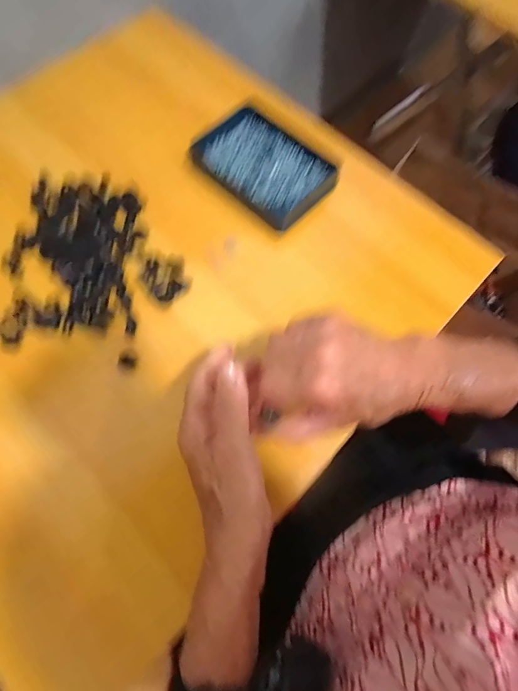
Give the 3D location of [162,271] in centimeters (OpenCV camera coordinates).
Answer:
(-10.3, -7.9, 39.3)

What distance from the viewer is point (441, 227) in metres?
0.42

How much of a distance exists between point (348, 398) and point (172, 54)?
0.51 meters

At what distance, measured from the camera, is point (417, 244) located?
41.0cm

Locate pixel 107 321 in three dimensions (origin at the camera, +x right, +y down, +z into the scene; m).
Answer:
(-0.153, -0.024, 0.370)

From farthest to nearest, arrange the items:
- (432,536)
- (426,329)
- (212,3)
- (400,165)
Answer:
(400,165)
(212,3)
(426,329)
(432,536)

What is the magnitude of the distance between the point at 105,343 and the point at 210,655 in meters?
0.27

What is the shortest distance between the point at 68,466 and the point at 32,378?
0.09 m

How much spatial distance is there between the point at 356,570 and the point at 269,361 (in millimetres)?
179

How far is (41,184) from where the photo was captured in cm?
42.0

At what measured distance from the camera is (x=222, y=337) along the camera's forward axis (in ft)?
1.23

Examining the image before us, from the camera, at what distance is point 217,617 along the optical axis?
0.718 ft

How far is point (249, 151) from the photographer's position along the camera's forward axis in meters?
0.44

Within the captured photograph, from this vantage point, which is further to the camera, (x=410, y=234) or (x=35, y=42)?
(x=35, y=42)

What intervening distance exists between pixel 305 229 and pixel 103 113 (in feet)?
0.95

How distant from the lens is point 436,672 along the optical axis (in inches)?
7.98

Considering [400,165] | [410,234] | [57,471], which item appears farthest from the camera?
[400,165]

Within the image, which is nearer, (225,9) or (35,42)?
(35,42)

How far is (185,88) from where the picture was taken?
1.507 ft

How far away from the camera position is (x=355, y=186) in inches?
16.95

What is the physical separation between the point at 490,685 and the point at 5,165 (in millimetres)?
609

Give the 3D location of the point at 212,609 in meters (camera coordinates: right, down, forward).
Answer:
(-0.028, 0.161, 0.223)
